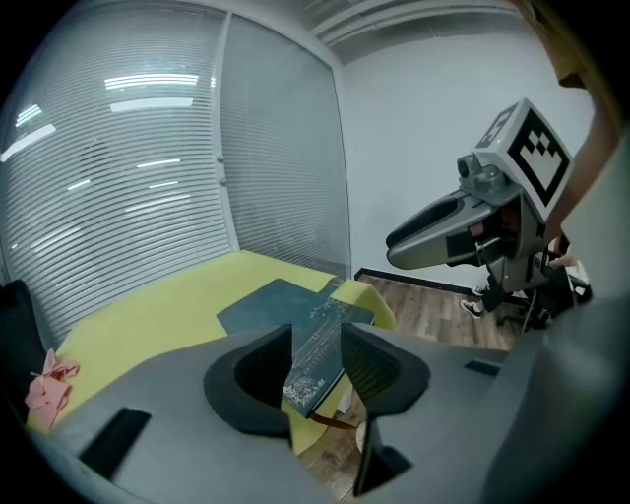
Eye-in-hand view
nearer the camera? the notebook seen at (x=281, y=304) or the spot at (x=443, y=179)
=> notebook seen at (x=281, y=304)
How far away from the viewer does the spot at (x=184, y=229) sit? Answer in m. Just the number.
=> 0.455
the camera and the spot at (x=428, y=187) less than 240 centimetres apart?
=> yes
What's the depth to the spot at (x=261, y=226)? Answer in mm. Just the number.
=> 729
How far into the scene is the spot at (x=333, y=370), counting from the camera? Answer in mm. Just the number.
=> 120
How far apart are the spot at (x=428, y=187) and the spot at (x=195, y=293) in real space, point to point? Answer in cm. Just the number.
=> 158.6
